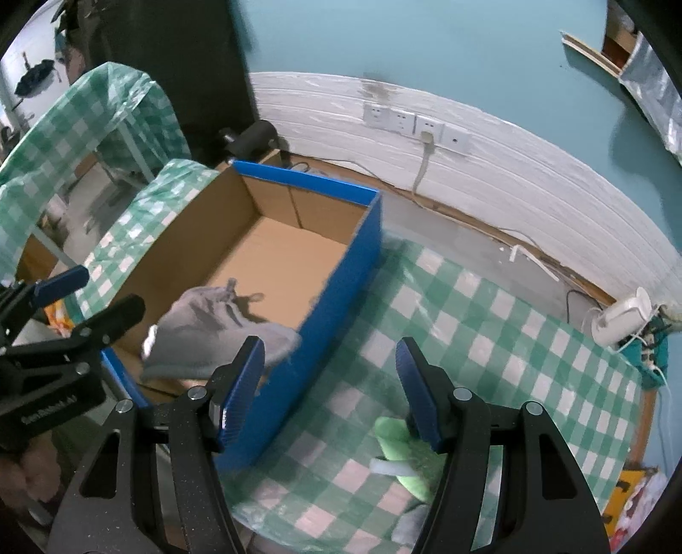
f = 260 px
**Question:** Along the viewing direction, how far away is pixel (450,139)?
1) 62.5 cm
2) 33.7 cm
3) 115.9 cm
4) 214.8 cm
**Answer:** 1

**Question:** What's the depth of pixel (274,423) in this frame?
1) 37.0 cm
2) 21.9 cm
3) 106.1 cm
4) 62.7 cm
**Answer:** 2

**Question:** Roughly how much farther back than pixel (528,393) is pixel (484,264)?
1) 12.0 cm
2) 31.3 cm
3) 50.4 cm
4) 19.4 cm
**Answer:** 3

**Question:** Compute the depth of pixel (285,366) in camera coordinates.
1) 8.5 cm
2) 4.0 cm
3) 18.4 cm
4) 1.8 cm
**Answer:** 3

